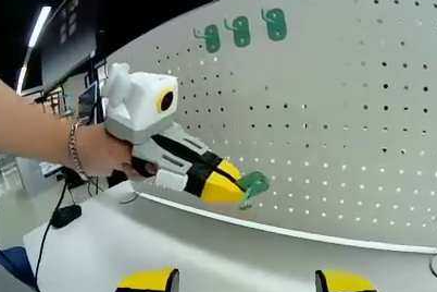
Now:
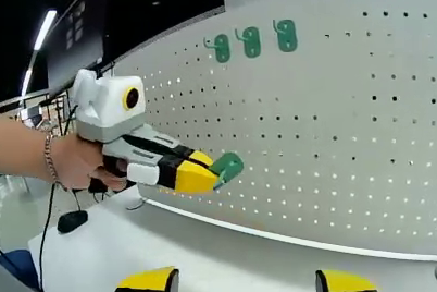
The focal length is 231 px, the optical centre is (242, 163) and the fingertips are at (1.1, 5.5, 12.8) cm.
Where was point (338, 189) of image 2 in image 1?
[329, 178]
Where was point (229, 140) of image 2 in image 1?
[220, 130]
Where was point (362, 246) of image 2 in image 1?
[355, 237]
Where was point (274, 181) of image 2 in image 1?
[265, 171]
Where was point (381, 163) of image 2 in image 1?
[372, 153]
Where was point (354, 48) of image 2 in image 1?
[344, 36]
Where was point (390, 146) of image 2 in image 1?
[382, 135]
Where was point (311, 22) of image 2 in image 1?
[300, 11]
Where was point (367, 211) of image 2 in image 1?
[359, 202]
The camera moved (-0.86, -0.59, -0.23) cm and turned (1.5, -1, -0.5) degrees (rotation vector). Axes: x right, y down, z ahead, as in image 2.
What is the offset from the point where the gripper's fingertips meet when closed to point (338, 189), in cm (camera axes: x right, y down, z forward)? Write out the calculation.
Same point in image 1: (329, 178)
Lens distortion: small
Corrected for the turn = (329, 178) rotated by (-1.5, 1, 0.5) degrees = (334, 185)
Shift in x = 334 − 338 = -4 px, too small to triangulate
Estimated depth ≈ 29.6 cm
Right of the camera ≈ 13.2 cm
Down from the camera ≈ 3.5 cm
Offset = (right, down, depth) − fingertips = (13.2, 3.5, 29.6) − (1.1, 5.5, 12.8) = (12.1, -2.0, 16.8) cm
Would the fingertips close on that exact spot? no
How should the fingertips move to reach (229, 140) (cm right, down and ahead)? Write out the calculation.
Same point in image 1: (220, 130)
Lens distortion: small
Corrected for the turn = (220, 130) rotated by (-1.5, 1, 0.5) degrees = (224, 136)
Shift in x = 224 − 229 = -5 px, too small to triangulate
Estimated depth ≈ 36.5 cm
Right of the camera = (x − centre x) × depth ÷ focal length = (229 − 242) × 36.5 ÷ 231 = -2.1 cm
Down from the camera = (y − centre y) × depth ÷ focal length = (140 − 163) × 36.5 ÷ 231 = -3.6 cm
Offset = (right, down, depth) − fingertips = (-2.1, -3.6, 36.5) − (1.1, 5.5, 12.8) = (-3.2, -9.1, 23.7) cm
Would the fingertips close on that exact spot? no
